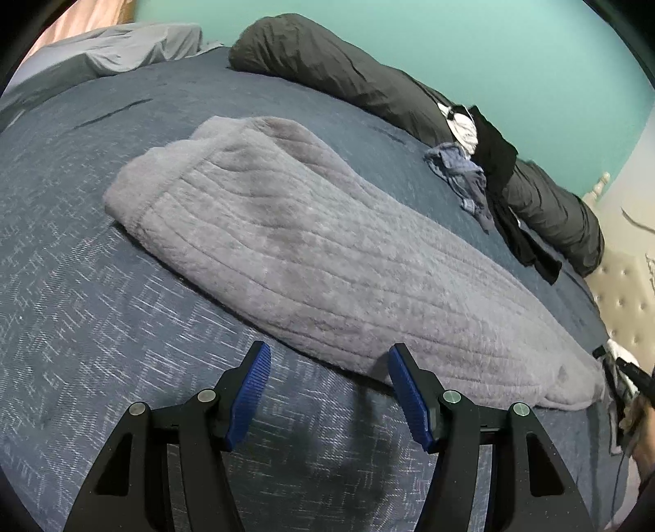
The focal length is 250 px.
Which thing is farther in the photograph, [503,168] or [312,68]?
[503,168]

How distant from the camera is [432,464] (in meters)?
0.13

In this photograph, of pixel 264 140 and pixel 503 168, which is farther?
pixel 503 168

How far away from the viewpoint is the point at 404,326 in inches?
4.88

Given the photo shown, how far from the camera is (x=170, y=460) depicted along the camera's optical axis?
0.08 m

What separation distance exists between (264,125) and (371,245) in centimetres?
17.2

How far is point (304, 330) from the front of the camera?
0.13 meters

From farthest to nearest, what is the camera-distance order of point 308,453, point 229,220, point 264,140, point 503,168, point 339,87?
point 503,168
point 339,87
point 264,140
point 229,220
point 308,453

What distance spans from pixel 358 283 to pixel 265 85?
0.63 metres

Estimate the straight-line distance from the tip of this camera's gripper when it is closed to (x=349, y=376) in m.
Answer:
0.03

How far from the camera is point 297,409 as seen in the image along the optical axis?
0.411ft

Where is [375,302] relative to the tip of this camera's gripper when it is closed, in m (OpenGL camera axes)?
(0.025, 0.022, 0.004)

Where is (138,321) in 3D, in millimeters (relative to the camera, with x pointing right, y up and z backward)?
(-106, -24, -110)

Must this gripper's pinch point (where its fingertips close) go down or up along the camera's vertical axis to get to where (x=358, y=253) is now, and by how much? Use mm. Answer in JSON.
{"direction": "up", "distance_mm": 48}

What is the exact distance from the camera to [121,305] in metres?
0.11

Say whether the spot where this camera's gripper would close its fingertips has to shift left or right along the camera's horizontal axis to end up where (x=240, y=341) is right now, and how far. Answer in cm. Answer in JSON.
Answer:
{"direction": "left", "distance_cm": 4.9}

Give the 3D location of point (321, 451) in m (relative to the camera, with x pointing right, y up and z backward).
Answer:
(-0.004, -0.096, -0.115)

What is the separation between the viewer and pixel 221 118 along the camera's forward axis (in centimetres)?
19.3

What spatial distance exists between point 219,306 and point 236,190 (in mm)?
75

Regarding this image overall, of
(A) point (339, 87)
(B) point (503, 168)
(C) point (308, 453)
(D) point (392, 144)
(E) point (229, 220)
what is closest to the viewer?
(C) point (308, 453)

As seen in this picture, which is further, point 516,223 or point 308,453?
point 516,223

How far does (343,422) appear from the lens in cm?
13.0

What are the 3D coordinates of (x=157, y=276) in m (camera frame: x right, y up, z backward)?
(-0.105, 0.001, -0.130)

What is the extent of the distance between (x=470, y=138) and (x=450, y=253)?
618mm

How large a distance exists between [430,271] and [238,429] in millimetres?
127

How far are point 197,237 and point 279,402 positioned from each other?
102 mm

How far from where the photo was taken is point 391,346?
0.12 metres
